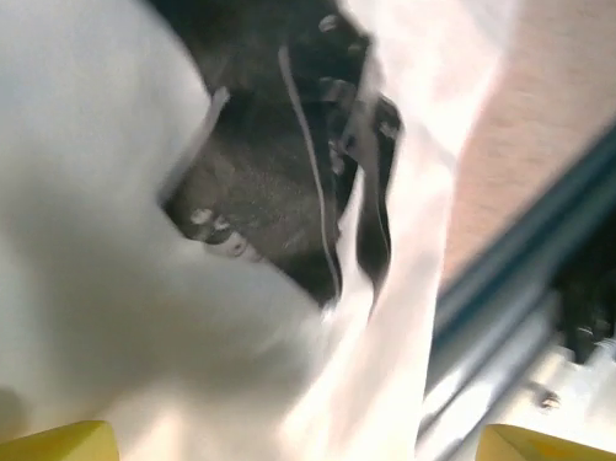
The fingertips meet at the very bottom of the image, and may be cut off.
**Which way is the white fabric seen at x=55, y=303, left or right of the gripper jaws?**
left

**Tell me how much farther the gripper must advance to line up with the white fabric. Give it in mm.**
21 mm

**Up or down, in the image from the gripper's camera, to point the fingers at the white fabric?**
up

